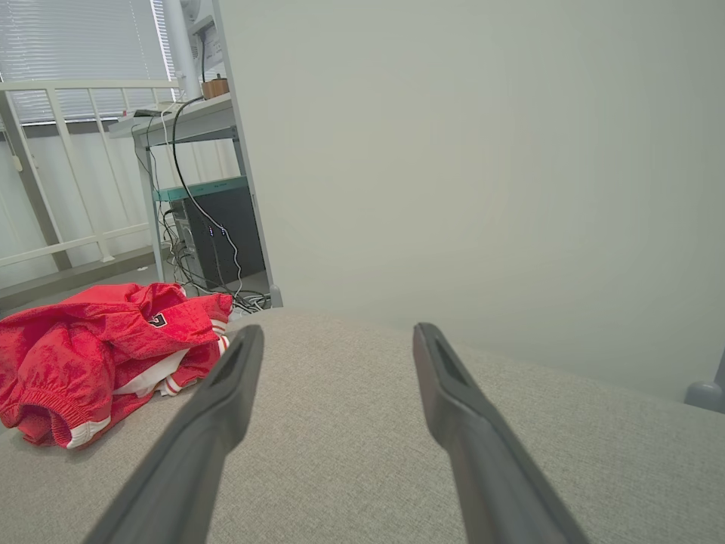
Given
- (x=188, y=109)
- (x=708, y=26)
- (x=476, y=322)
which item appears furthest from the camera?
(x=188, y=109)

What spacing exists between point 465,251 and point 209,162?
2328 millimetres

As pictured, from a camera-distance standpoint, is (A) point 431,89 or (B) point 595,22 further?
(A) point 431,89

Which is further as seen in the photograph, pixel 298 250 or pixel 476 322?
pixel 298 250

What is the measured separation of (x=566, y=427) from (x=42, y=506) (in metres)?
0.42

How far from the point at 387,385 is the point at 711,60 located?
513 millimetres

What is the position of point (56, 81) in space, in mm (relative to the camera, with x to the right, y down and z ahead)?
(-1610, -1010, 1863)

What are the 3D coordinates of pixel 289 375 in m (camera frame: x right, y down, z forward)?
(-0.080, 0.112, 0.391)

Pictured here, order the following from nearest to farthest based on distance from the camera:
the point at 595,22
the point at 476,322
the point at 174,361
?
1. the point at 174,361
2. the point at 595,22
3. the point at 476,322

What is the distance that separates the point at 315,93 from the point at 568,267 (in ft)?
1.88

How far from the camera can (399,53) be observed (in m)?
0.65

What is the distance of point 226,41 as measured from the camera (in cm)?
87.5

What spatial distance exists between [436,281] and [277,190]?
46.7 centimetres

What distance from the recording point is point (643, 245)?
53.1cm

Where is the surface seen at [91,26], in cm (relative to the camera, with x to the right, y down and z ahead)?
(-148.1, -134.8, 197.1)

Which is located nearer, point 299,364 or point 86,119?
point 299,364

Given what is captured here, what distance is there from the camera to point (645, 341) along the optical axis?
1.831 feet

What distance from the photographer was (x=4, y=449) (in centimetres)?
33.1

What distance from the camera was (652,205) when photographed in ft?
1.68

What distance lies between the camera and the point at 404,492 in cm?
23.9

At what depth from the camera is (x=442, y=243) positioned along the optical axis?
27.89 inches

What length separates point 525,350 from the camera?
670mm

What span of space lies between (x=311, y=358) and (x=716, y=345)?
21.26 inches
